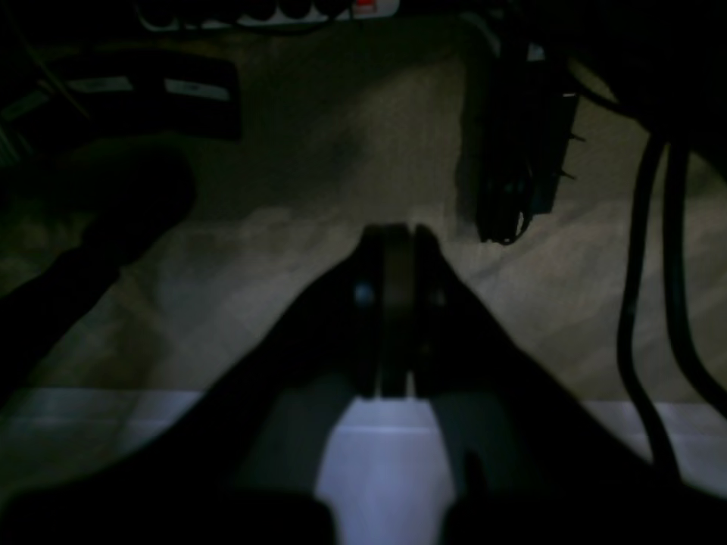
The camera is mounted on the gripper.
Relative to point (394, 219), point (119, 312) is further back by 26.3cm.
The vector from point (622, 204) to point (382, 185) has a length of 41.7cm.
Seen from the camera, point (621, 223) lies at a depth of 71.1cm.
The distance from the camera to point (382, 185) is 71.7cm.
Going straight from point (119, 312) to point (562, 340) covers 105.2cm.
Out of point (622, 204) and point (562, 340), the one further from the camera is point (562, 340).
